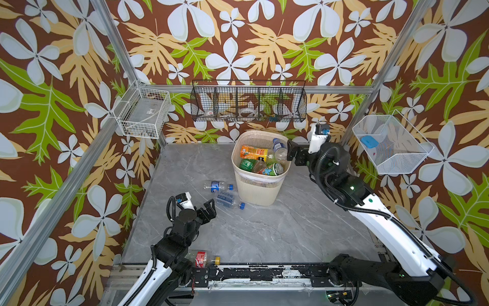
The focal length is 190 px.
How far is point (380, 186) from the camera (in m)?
0.92
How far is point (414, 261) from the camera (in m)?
0.39
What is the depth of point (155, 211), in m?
0.94
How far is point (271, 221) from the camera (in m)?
0.91
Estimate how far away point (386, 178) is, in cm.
87.2
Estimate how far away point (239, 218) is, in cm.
91.6
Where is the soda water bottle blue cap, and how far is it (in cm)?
(226, 199), 92.0 cm
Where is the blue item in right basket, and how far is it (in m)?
(370, 142), 0.875 m
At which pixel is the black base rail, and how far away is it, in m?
(326, 274), 0.758 m
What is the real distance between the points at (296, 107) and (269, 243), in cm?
70.3
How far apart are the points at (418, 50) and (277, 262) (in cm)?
102.0
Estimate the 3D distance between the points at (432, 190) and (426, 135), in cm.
19.9
